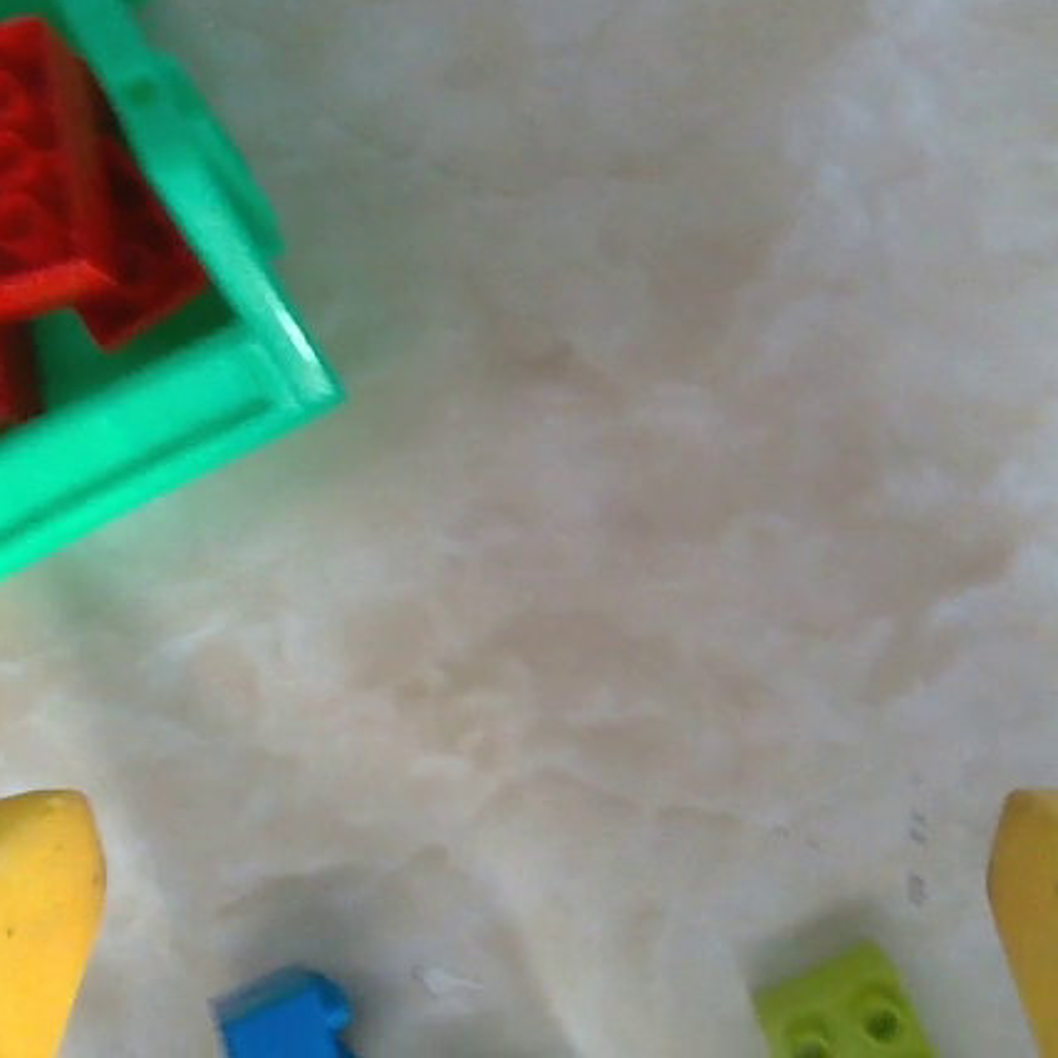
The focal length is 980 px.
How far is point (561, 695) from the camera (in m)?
0.240
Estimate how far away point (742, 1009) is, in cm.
22.5
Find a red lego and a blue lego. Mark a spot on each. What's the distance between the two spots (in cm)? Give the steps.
Red lego: at (6, 92), depth: about 22.4 cm
Blue lego: at (291, 1014), depth: about 20.4 cm
Offset in the image plane: about 21.5 cm
Depth offset = 22.4 - 20.4 = 2.0 cm
Distance = sqrt(offset in the image plane^2 + depth offset^2) = sqrt(21.5^2 + 2.0^2) = 21.6 cm
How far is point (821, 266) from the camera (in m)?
0.251
